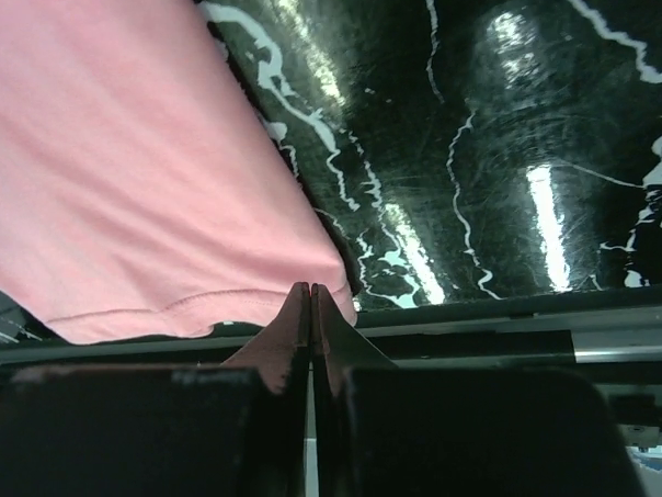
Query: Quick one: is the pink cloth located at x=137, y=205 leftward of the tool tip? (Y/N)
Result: Y
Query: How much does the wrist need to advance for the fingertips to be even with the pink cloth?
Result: 40 millimetres
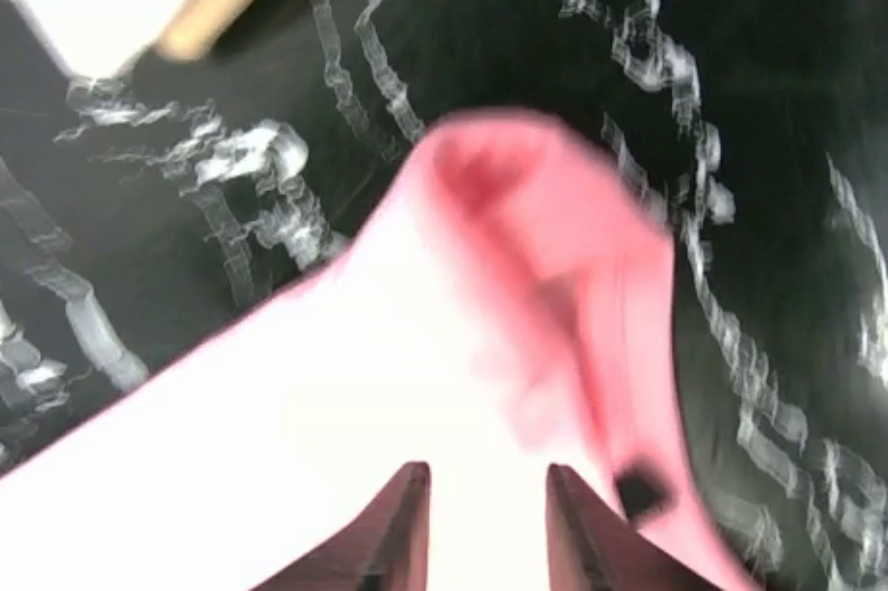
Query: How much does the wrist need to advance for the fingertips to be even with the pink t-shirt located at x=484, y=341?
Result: 43 millimetres
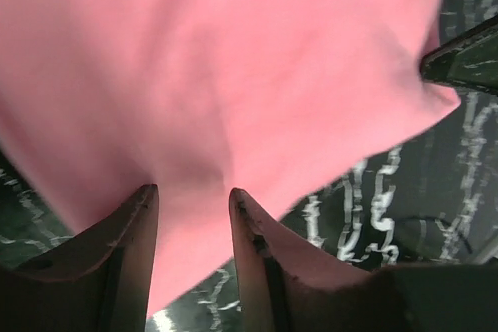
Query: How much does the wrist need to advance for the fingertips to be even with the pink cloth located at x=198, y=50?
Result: 48 millimetres
